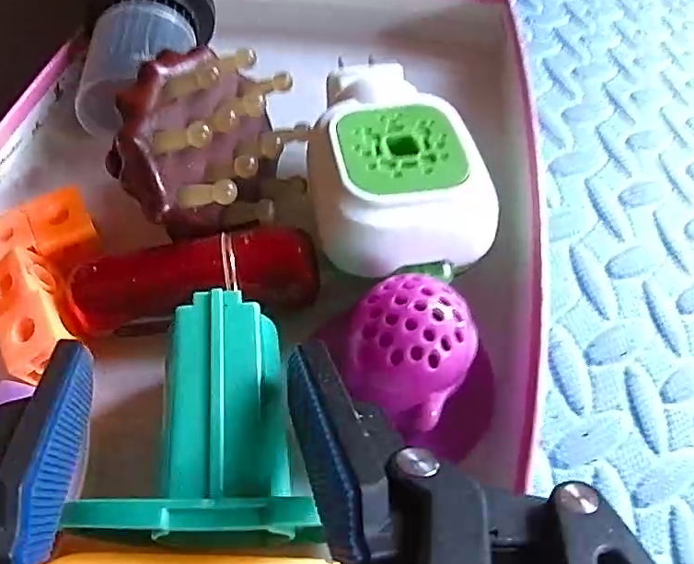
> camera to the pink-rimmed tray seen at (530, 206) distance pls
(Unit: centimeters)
16.7 centimeters
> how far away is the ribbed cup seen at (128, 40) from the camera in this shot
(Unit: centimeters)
18.2 centimeters
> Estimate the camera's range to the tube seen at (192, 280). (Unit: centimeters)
14.9 centimeters
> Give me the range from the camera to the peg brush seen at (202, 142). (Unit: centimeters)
14.8 centimeters
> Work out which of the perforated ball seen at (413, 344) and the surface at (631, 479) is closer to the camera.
the perforated ball seen at (413, 344)
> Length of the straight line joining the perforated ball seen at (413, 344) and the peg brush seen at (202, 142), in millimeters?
79 millimeters
